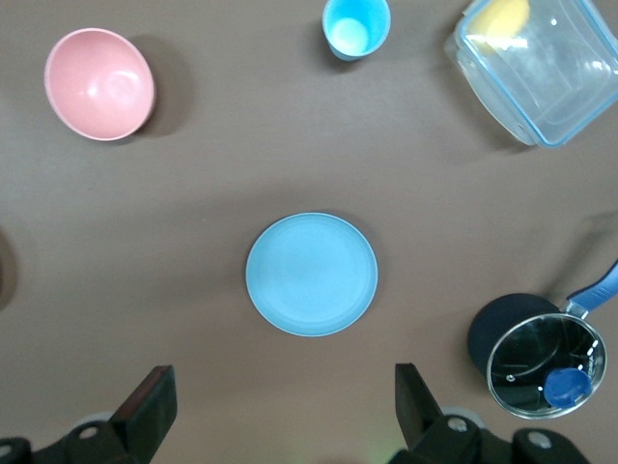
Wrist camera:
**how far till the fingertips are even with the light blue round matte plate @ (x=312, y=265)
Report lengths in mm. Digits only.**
424

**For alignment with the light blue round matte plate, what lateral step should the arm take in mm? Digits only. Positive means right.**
+16

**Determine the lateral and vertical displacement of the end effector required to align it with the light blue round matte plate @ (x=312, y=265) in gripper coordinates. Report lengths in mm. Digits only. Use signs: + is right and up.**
+16, -39

